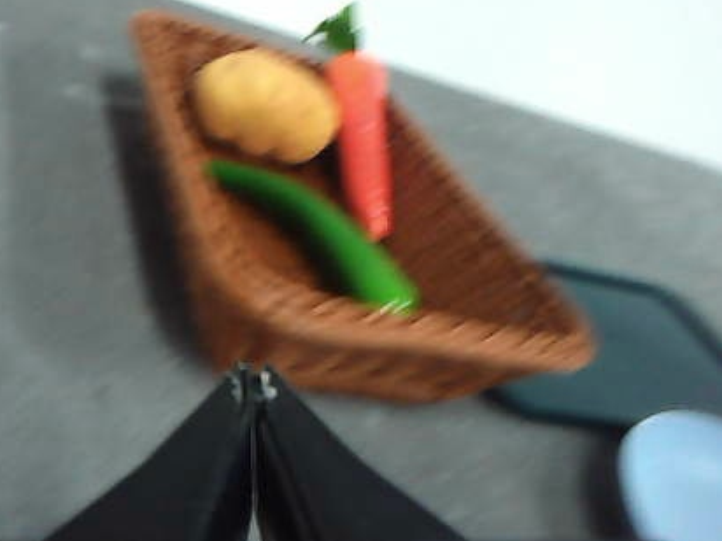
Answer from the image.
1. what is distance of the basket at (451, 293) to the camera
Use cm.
42.5 centimetres from the camera.
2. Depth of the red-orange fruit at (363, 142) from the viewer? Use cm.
The depth is 48.8 centimetres.
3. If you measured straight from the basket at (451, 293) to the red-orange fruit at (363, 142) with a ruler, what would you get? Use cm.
They're about 11.5 centimetres apart.
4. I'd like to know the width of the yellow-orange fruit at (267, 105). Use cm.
Looks like 6.6 centimetres.
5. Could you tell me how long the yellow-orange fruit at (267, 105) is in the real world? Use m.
Around 0.093 metres long.
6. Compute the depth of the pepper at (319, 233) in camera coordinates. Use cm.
Somewhere near 40.9 centimetres.
